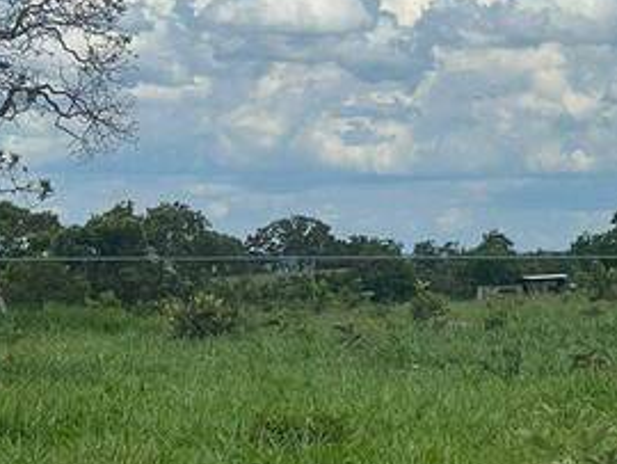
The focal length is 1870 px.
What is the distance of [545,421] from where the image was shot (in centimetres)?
903

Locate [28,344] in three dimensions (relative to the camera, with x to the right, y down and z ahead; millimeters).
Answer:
(-2742, 1094, 18475)

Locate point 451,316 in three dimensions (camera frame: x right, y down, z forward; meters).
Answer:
(1.28, 0.76, 16.81)

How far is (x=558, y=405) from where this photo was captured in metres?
10.6

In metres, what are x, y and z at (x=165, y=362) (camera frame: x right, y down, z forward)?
(-1.12, 1.02, 14.84)

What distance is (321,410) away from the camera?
10.0 meters

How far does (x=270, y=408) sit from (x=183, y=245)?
13.8 m

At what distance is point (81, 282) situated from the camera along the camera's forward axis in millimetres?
24763

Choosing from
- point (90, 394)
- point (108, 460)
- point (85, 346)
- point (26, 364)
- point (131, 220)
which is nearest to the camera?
point (108, 460)

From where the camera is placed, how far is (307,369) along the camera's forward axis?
546 inches

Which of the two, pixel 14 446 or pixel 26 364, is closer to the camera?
pixel 14 446

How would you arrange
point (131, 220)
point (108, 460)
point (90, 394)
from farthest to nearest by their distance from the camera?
point (131, 220) > point (90, 394) > point (108, 460)

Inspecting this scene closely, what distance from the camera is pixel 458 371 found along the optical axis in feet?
44.1

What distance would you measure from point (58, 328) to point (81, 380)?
886 centimetres

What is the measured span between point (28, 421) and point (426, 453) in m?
2.41

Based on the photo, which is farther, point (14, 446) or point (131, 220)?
point (131, 220)

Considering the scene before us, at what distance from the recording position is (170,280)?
736 inches

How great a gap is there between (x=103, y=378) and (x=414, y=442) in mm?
4703

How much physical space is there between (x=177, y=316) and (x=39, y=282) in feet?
26.9

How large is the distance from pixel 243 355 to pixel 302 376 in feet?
8.03

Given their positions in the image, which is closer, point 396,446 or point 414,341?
point 396,446

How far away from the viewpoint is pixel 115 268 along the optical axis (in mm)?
22141

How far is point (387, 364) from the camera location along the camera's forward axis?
48.1 feet
